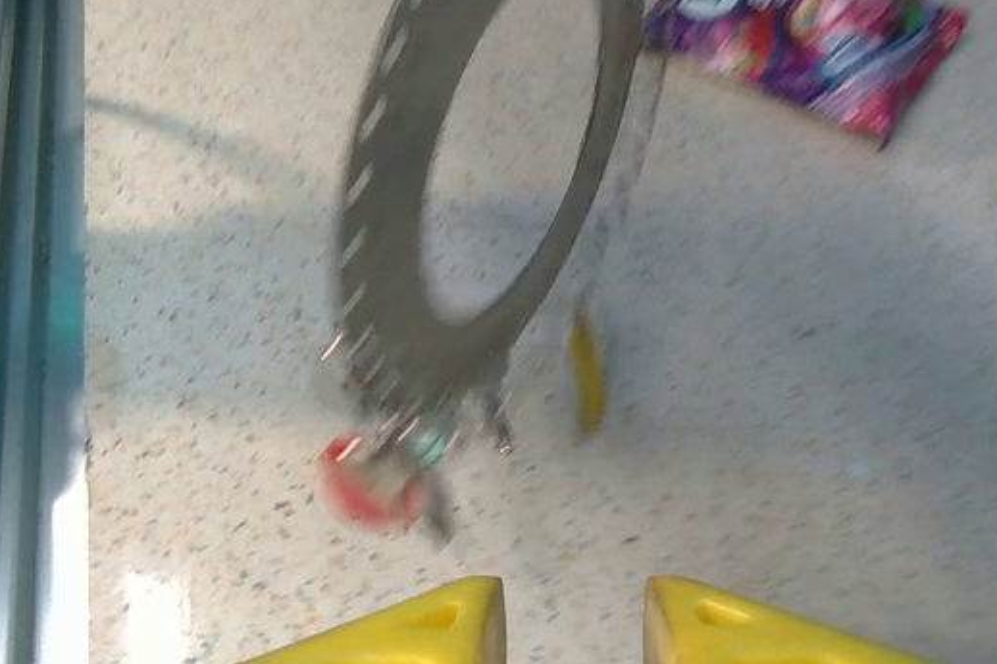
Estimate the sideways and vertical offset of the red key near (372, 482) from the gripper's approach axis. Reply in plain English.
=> The alignment correction needed for the red key near (372, 482) in the gripper's frame is 0.046 metres to the left and 0.036 metres down.
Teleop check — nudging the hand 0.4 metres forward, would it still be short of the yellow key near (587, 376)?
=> No
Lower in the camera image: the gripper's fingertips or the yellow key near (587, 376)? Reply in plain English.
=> The gripper's fingertips are lower in the camera image.
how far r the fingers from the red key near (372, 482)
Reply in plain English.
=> The red key near (372, 482) lies roughly 0.093 metres from the fingertips.
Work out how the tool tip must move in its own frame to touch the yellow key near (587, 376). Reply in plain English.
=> In the end effector's own frame, reaching the yellow key near (587, 376) takes a move of 0.008 metres to the right, 0.081 metres down and 0.204 metres forward.
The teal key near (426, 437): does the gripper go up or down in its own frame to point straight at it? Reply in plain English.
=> In the tool frame, pointing straight at the teal key near (426, 437) requires the gripper to move down.
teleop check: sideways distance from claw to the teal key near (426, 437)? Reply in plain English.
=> The side offset from the fingertips to the teal key near (426, 437) works out to 0.033 metres to the left.
